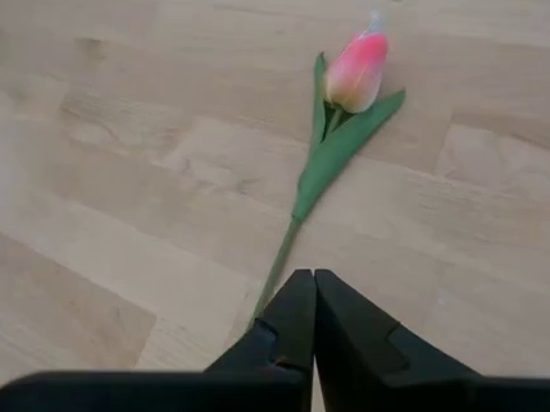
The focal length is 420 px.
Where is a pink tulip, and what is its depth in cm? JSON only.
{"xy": [358, 67], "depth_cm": 23.5}
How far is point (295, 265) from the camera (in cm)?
24.7
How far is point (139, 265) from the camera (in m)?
0.281
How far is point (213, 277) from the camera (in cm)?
26.2
